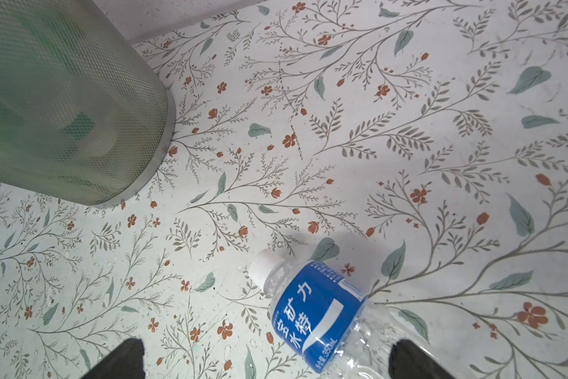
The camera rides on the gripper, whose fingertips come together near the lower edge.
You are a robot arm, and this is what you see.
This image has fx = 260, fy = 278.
Aligning the TCP with the blue label at pixel x=319, y=305 requires a shift to the right.
Laterally, the bottle at pixel x=337, y=329 lies away from the gripper tips by 4.4 centimeters right.
